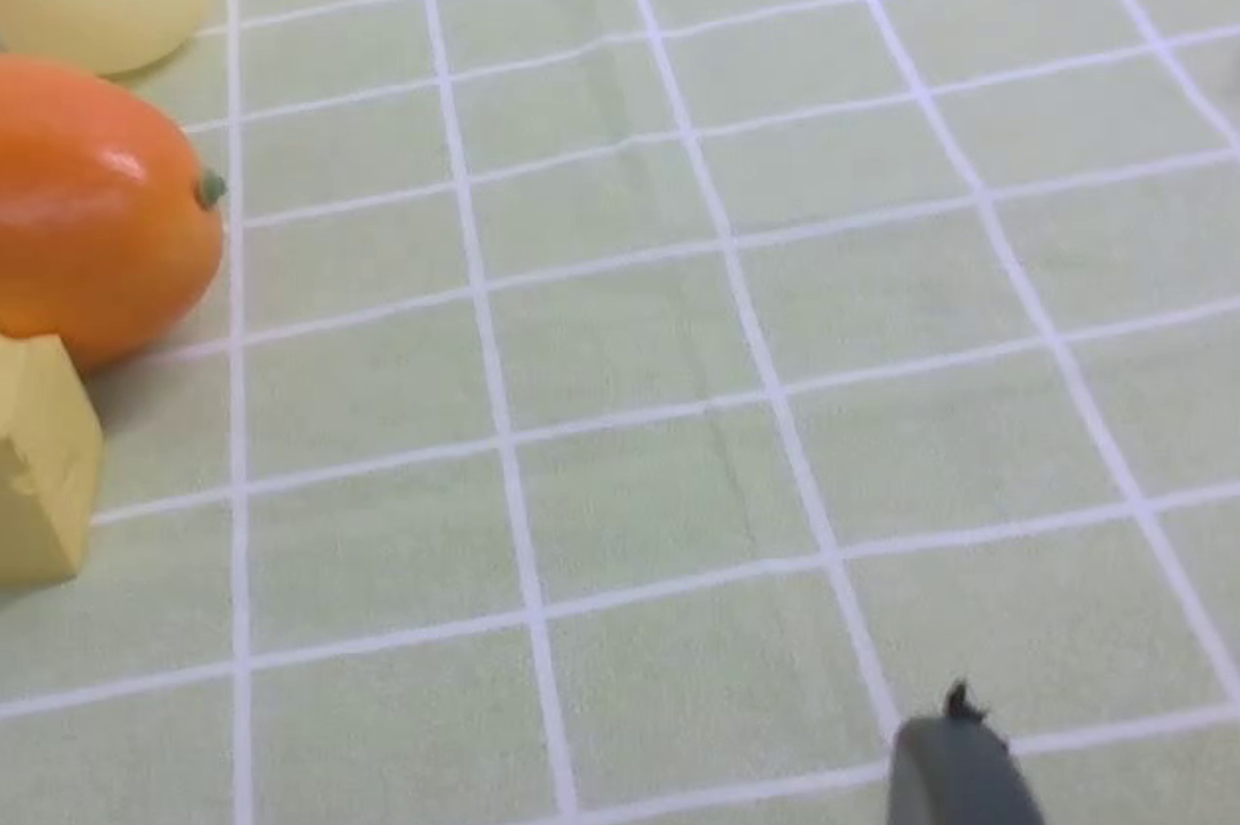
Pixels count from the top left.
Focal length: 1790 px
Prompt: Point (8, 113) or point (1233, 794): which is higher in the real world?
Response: point (8, 113)

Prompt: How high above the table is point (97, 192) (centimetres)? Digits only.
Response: 4.2

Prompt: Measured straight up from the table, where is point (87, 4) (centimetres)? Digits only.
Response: 1.7

